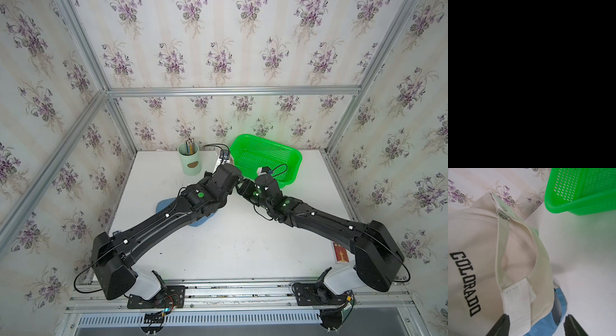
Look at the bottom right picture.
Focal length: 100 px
Could you tell me how far to the left or right the cream cap @ [457, 240] is from the fingers, in centimeters? Roughly is fine.
Left: 10 cm.
How far ahead along the tool axis is the blue cap @ [537, 335] from the TCP, in centimeters? Roughly is fine.
8 cm.
Measured only along the gripper's pointing direction, how far away from the fingertips is the cream cap @ [457, 240], in centimeters? Roughly is fine.
7 cm.
What two moves in the plane at right angles to the fingers would put the TCP in line with the blue cap @ [537, 335], in centimeters? Roughly is fine.
Right: 1 cm; down: 16 cm.
